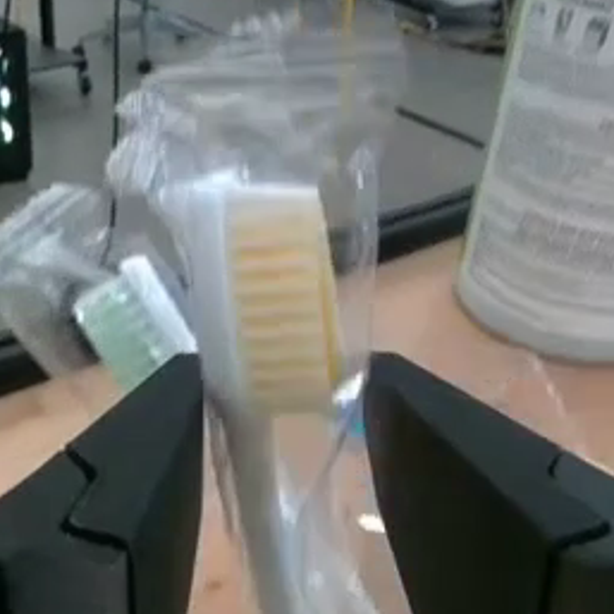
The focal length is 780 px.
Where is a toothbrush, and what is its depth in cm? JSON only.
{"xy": [132, 321], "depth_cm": 13.4}
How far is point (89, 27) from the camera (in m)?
3.767
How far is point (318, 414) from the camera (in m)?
0.109
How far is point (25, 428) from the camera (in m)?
0.312
